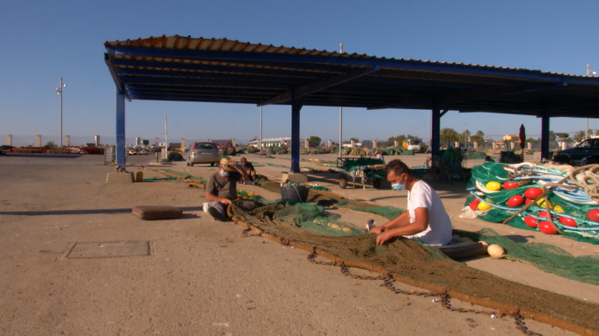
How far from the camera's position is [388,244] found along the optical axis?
206 inches

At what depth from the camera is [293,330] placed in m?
3.54

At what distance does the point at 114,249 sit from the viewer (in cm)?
593

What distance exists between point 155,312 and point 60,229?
4409mm

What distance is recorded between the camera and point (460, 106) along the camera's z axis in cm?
2038

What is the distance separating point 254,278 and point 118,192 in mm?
8680

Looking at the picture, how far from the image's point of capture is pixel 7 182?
14.2 meters

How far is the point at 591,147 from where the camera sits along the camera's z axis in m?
21.4

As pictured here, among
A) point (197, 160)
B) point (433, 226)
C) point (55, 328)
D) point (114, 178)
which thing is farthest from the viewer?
point (197, 160)

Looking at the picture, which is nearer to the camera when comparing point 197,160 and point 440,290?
point 440,290

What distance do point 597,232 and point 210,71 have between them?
10.1m

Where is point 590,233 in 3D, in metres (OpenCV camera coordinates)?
(4.73, 1.07, 6.81)

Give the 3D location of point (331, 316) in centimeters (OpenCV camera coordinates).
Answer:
(29, 136, 382)

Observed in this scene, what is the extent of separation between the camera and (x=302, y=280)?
4.78m

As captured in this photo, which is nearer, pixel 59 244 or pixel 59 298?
pixel 59 298

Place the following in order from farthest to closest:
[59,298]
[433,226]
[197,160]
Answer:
[197,160]
[433,226]
[59,298]

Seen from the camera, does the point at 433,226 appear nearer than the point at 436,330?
No

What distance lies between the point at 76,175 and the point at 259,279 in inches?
606

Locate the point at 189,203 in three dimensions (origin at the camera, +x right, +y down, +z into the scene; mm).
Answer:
(-2727, 885, 10367)

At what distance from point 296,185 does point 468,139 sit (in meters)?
72.8

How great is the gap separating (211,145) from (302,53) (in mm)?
17260

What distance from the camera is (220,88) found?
15.2 m

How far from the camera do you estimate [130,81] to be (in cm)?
1359
